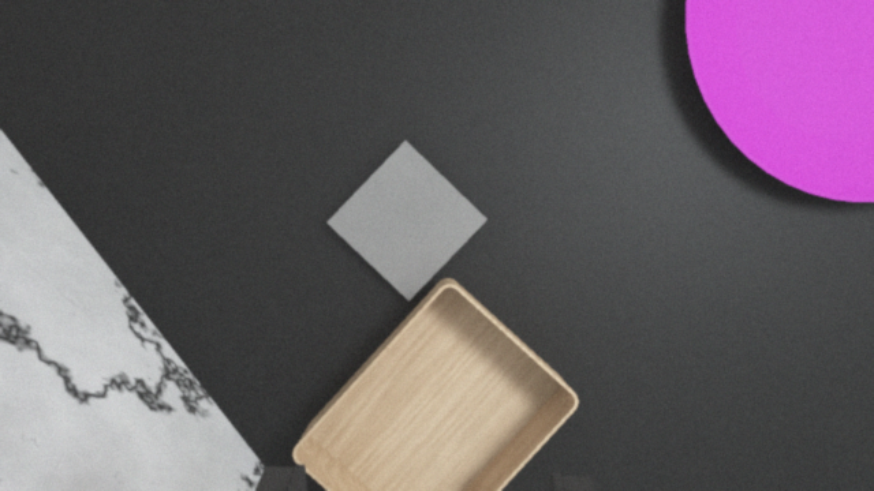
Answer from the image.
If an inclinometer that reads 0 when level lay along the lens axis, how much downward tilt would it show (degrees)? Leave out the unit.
88

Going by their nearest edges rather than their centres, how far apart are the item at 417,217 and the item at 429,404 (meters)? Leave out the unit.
0.006

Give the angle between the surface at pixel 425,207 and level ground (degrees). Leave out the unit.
0

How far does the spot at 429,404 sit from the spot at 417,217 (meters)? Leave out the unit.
0.117

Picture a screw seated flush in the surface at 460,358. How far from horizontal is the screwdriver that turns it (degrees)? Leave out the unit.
90

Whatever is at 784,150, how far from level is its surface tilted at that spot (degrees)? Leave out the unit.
21

